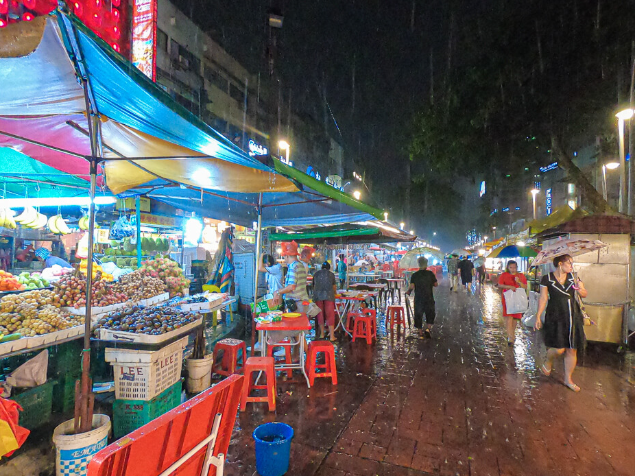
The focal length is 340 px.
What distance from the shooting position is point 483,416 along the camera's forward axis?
4349mm

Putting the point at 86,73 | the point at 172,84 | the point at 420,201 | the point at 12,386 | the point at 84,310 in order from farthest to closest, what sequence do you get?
the point at 420,201 → the point at 172,84 → the point at 84,310 → the point at 12,386 → the point at 86,73

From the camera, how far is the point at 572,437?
383cm

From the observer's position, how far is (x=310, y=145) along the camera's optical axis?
117 feet

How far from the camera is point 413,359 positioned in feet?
22.3

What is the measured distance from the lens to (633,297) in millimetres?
8814

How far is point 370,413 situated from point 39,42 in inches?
190

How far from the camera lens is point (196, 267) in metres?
12.1

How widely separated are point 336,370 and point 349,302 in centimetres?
371

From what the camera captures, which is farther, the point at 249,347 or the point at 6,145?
the point at 249,347

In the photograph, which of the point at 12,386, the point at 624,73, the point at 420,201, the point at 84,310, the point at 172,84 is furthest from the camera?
the point at 420,201

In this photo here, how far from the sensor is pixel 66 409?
4231mm

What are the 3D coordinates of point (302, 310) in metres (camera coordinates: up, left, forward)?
(-1.52, 0.30, 7.10)

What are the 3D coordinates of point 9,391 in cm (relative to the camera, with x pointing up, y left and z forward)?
(-153, 304, 345)

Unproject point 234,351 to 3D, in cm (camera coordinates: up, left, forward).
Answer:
(-186, 135, 557)

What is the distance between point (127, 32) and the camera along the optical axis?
12.0 metres

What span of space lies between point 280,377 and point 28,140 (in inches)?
179

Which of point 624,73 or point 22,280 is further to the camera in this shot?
point 624,73

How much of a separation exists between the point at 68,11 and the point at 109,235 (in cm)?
626

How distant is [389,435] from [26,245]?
16.2m

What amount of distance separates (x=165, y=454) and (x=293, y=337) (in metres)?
4.70

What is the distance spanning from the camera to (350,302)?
384 inches

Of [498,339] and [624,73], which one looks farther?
[624,73]
